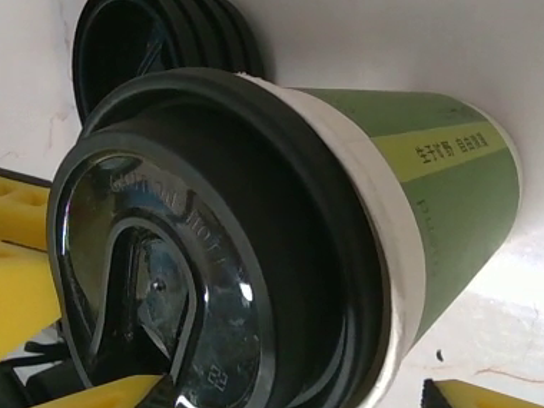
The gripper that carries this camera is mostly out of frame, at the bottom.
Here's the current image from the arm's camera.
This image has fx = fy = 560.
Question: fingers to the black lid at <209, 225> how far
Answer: 1.4 in

